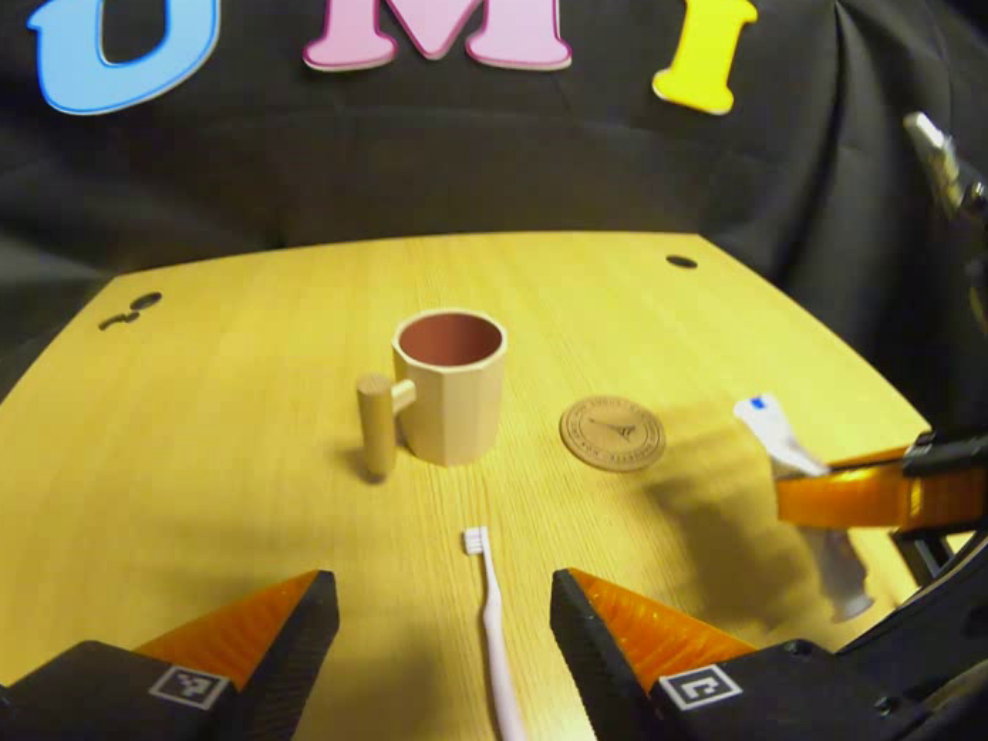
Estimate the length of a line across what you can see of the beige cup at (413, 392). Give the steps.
Real span: about 9.2 cm
Edge pixels: (358, 399), (500, 382)
Apparent span = sqrt((500 - 358)^2 + (399 - 382)^2) = 143 px
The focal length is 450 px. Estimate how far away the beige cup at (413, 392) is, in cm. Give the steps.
Distance from the camera = focal length * real span / apparent span = 450 * 9.2 / 143 = 29.0 cm
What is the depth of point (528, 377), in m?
0.408
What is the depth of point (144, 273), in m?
0.609
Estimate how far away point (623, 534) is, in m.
0.275
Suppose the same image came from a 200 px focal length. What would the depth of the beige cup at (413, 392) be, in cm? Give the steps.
Distance from the camera = focal length * real span / apparent span = 200 * 9.2 / 143 = 12.9 cm
